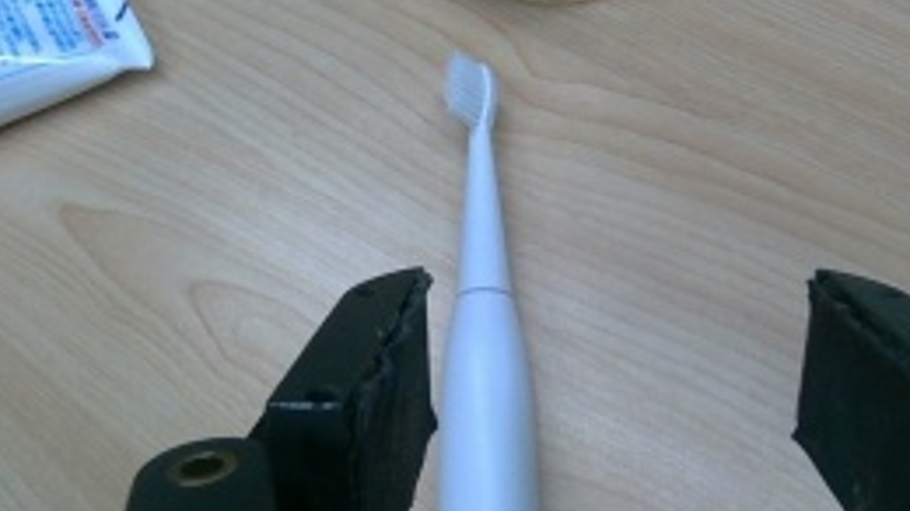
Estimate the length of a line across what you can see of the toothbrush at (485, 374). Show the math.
Real size: about 2.2 cm
Endpoints: (442, 374), (526, 374)
Size in pixels = 526 - 442 = 84 px
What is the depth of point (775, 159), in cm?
23.5
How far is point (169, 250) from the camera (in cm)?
23.3
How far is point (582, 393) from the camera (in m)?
0.207
